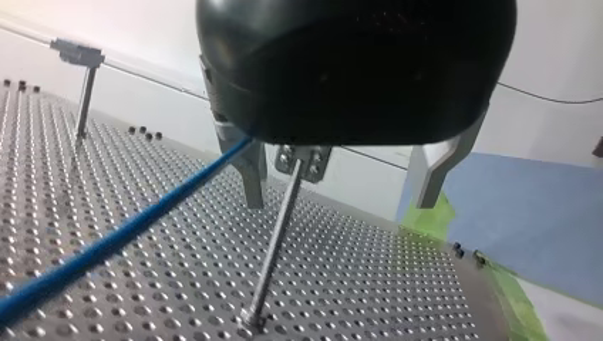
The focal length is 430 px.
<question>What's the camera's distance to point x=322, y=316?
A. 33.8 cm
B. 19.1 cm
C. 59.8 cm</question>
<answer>A.</answer>
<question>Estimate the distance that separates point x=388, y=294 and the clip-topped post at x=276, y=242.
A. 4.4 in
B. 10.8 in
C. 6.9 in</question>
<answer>C.</answer>
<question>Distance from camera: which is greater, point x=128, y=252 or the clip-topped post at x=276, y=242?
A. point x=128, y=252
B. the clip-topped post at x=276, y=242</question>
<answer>A.</answer>
